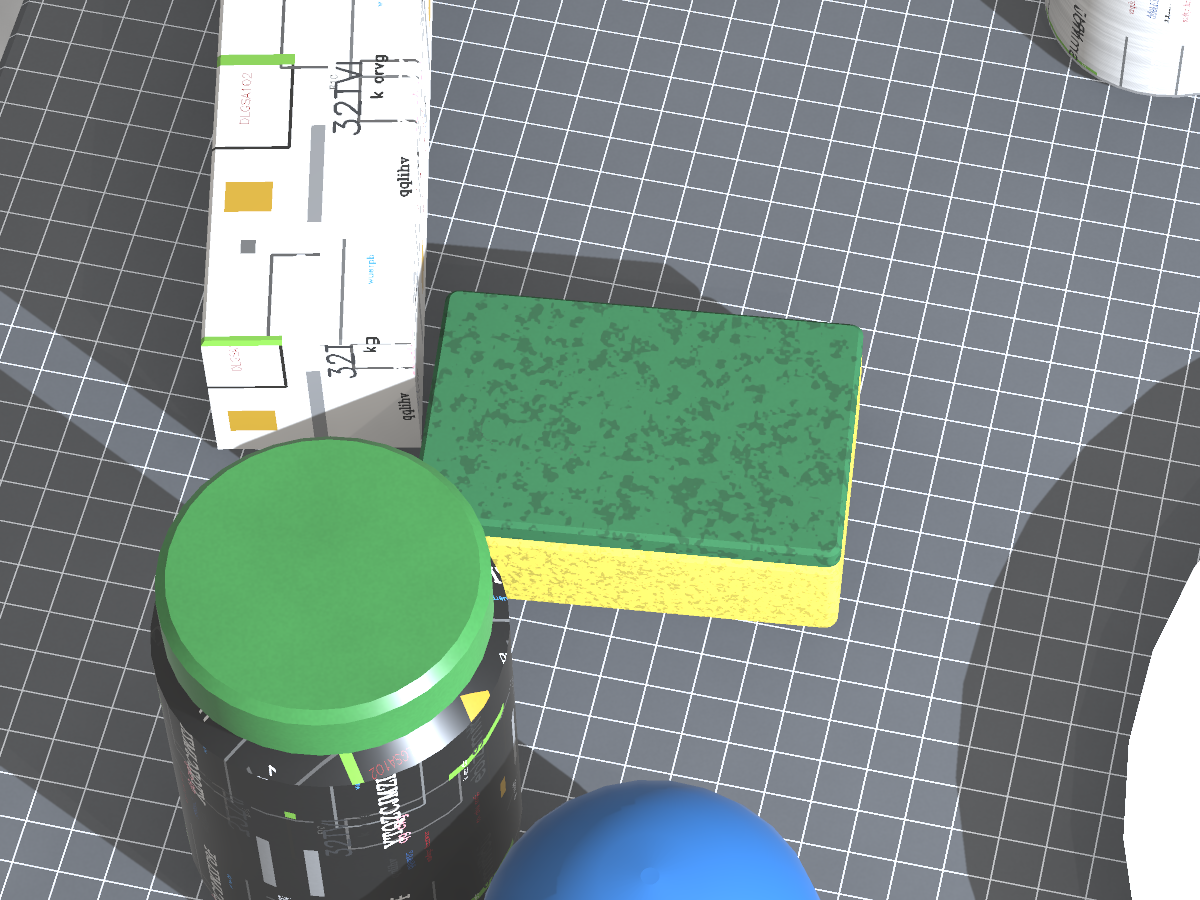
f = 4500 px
**If you measured from the camera, would the surface at (637,842) or the surface at (145,398) be closer?**
surface at (637,842)

**How much distance separates the camera from the jar located at (337,679), in centimetres? Digits only.**
80.2

**Quick one: depth of the sponge located at (651,453), in centimetres? Digits only.**
90.5

**What's the distance to the surface at (497,772) from the camera position, in centimetres? Digits only.**
84.8

**What's the 3D distance the jar located at (337,679) to the sponge located at (651,453), in centimetres? Digits only.**
12.4

**What's the camera's distance to the surface at (1031,467), in centimetres? Digits only.**
93.8

**What's the camera's distance to the surface at (78,305), in centimetres? Digits only.**
96.5

